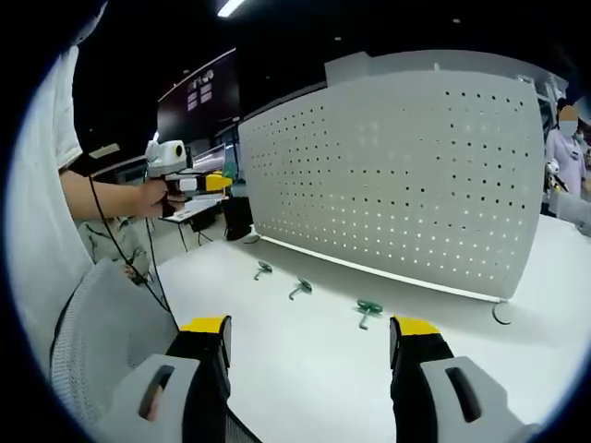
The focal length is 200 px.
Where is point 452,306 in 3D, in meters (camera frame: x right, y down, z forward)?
(0.246, 0.134, 0.242)

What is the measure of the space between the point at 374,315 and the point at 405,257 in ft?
0.396

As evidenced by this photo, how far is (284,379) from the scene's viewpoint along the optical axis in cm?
18.7

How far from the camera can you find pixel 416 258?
309 millimetres

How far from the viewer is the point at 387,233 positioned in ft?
1.095

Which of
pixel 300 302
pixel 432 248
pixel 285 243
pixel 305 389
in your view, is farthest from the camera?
pixel 285 243

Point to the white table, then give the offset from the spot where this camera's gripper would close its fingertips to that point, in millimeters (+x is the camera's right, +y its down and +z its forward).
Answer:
(305, 369), offset (-14, 125, 73)

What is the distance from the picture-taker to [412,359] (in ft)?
0.201

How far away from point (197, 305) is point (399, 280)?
0.409 metres

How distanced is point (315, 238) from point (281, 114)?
0.305m

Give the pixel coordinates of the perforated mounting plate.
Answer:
(406, 175)

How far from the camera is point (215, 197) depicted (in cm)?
82.4

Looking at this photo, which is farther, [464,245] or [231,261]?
[231,261]

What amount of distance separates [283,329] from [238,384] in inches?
4.52

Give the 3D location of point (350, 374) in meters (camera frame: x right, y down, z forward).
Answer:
(0.053, 0.179, 0.185)

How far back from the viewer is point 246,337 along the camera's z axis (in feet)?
0.848

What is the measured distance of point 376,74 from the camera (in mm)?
2091

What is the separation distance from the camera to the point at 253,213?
61.7 centimetres

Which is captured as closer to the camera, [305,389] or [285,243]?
[305,389]
